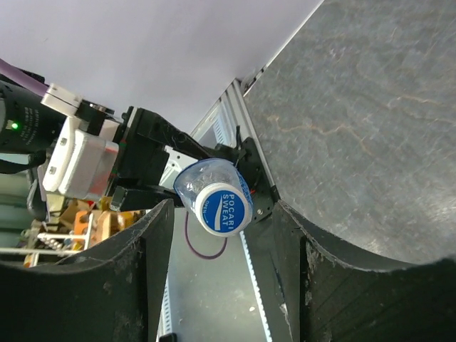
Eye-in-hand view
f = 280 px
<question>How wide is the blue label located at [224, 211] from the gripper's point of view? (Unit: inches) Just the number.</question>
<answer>0.9</answer>
